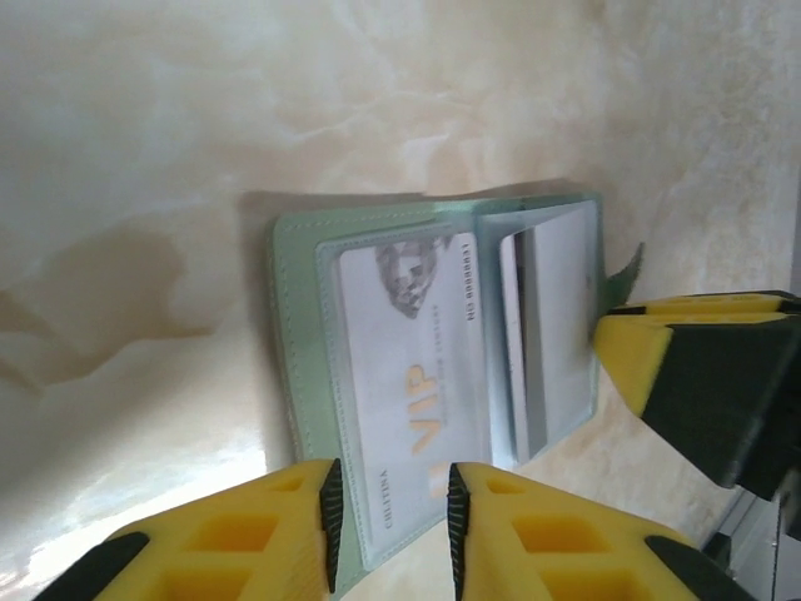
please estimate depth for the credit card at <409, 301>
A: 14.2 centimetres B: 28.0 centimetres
A
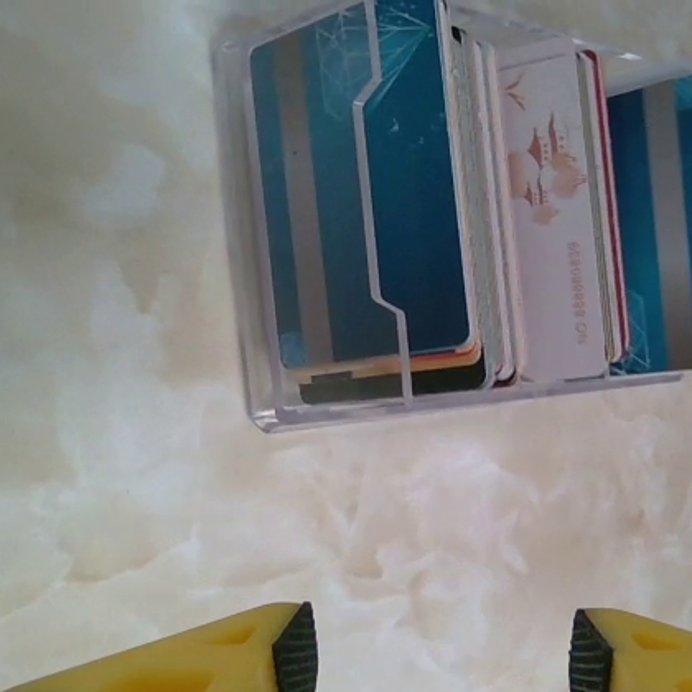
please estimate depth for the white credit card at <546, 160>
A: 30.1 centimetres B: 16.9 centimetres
B
